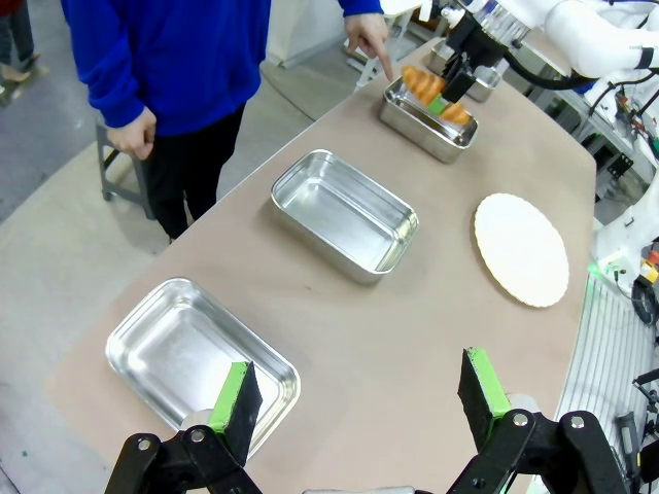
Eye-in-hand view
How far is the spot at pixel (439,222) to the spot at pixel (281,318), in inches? ~12.0 inches.
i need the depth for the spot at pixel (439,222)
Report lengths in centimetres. ~58.8 centimetres.
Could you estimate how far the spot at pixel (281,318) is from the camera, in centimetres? ~44.6 centimetres.
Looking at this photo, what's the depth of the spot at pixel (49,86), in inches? ~59.9 inches.
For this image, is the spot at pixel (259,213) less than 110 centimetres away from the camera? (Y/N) Y.
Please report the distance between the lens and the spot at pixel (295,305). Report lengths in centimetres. ~45.9 centimetres.
